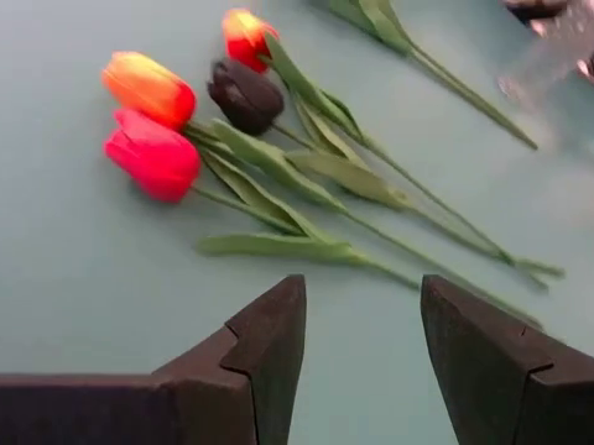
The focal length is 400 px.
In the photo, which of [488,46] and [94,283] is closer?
[94,283]

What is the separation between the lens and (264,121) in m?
0.239

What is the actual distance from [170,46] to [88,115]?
0.077 meters

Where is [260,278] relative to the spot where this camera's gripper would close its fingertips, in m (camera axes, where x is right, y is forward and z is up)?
(-0.039, 0.107, -0.010)

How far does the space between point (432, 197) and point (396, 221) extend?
48mm

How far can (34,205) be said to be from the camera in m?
0.186

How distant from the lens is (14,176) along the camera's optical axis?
0.617 feet

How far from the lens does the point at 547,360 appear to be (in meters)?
0.059

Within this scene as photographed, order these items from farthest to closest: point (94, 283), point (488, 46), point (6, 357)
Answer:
point (488, 46) > point (94, 283) > point (6, 357)

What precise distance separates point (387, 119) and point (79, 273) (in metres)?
0.250

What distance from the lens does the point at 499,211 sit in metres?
0.338

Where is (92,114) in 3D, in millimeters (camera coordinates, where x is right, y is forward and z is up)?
(-106, 218, 56)

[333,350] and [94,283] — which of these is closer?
[94,283]

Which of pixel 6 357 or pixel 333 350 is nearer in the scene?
pixel 6 357

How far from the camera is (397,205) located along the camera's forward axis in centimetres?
28.2

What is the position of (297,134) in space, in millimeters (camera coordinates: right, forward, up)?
(1, 268, 59)

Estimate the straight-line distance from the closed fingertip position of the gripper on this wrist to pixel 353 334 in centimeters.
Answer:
12.4

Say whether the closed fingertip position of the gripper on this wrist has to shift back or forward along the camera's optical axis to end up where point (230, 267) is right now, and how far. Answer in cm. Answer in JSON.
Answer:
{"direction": "forward", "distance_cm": 10.3}

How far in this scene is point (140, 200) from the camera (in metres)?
0.207

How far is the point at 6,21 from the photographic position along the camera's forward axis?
221 millimetres

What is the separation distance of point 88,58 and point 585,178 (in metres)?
0.505

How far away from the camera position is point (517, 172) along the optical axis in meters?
0.382

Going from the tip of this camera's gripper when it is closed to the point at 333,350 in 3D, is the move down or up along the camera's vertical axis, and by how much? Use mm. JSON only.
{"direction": "down", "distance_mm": 49}

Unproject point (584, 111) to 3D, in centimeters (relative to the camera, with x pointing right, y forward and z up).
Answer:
(39.2, 51.1, 15.1)

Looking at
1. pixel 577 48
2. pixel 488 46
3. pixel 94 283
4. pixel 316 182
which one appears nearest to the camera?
pixel 94 283

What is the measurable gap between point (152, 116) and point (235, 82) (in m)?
0.053

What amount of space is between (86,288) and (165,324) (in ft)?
0.119
